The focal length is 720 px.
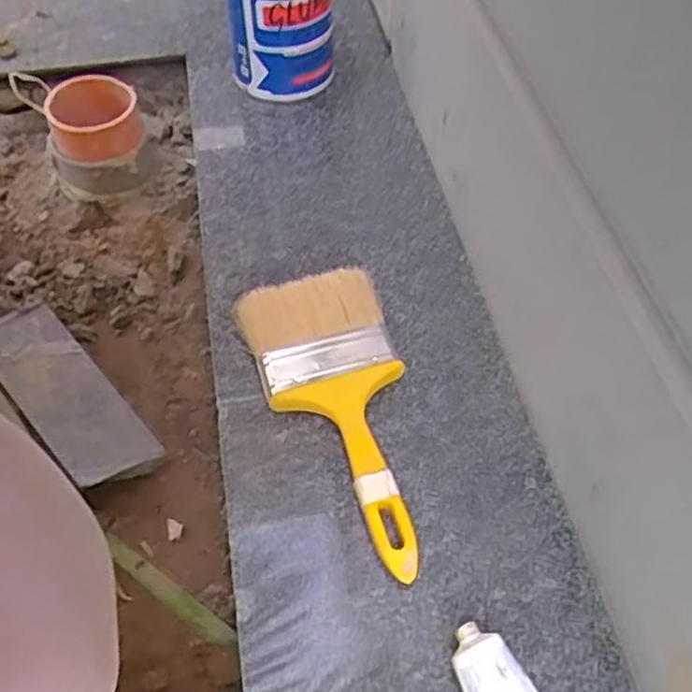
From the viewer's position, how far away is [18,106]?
78.6 centimetres

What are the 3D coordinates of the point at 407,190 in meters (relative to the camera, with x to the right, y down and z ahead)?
(0.053, -0.136, 0.631)

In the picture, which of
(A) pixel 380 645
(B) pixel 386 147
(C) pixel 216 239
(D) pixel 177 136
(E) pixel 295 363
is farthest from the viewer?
(D) pixel 177 136

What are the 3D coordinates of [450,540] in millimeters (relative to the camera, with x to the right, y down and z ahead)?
(65, 121, 449)

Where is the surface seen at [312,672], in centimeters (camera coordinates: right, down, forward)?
(-1.8, 18.1, 40.1)

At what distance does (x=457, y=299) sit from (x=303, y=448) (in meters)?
0.175

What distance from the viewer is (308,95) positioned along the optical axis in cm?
69.7

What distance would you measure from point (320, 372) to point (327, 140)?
271mm

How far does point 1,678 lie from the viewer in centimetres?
11.0

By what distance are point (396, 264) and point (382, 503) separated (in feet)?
0.699

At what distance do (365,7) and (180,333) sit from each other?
45.1 cm

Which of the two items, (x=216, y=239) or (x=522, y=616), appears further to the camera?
(x=216, y=239)

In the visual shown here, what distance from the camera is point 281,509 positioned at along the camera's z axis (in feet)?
1.506

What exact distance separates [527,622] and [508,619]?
1.1cm

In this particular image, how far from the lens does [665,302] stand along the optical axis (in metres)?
0.338

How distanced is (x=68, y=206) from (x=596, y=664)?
2.004ft

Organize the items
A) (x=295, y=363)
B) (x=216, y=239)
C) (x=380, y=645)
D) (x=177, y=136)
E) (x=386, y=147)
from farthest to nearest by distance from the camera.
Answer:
(x=177, y=136), (x=386, y=147), (x=216, y=239), (x=295, y=363), (x=380, y=645)

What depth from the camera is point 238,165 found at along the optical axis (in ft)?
2.150

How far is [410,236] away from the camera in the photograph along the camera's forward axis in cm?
60.0

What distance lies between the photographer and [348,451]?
47.7 cm

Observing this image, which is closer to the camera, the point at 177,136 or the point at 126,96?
the point at 126,96

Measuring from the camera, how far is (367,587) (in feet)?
1.414

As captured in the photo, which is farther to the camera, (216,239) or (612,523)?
(216,239)
